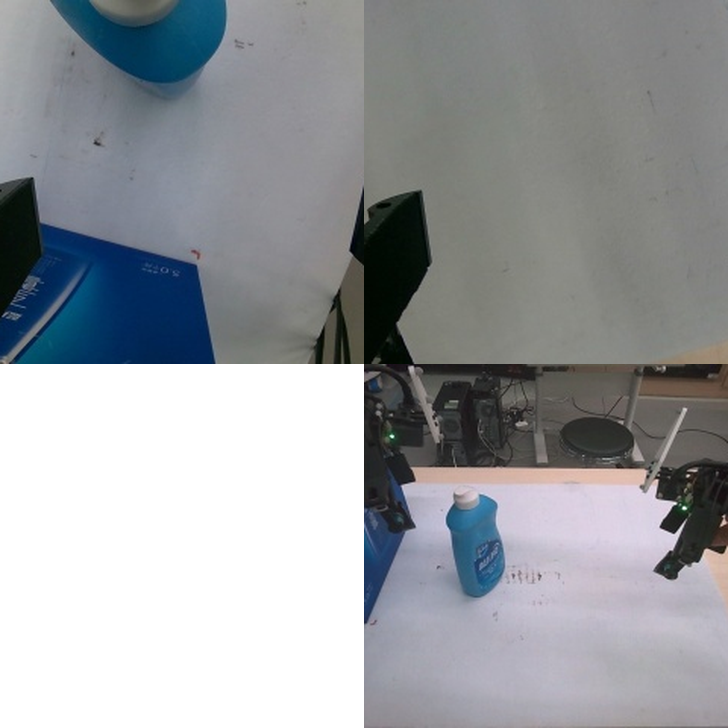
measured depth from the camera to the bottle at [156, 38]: 4.2 in
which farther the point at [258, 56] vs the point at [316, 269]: The point at [316, 269]
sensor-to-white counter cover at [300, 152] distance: 11.6 in
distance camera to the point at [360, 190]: 12.0 in
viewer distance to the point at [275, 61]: 10.9 in
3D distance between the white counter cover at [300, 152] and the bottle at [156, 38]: 8.7 in
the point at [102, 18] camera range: 4.0 in
